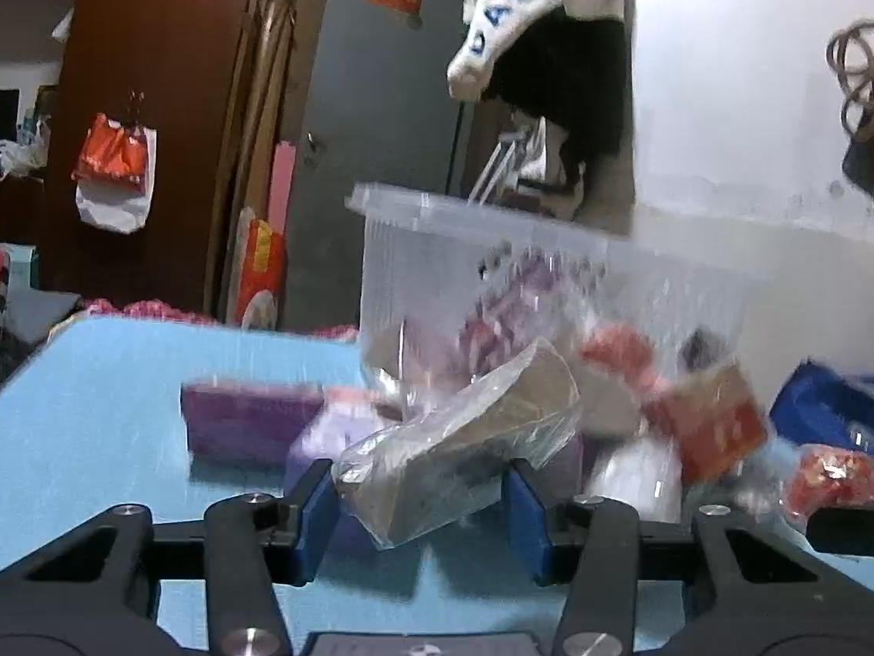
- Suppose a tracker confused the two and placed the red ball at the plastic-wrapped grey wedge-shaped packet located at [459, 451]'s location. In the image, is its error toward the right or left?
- Left.
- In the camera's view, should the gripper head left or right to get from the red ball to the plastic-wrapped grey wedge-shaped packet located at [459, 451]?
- Left.
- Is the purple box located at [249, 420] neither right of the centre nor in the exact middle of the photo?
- Yes.
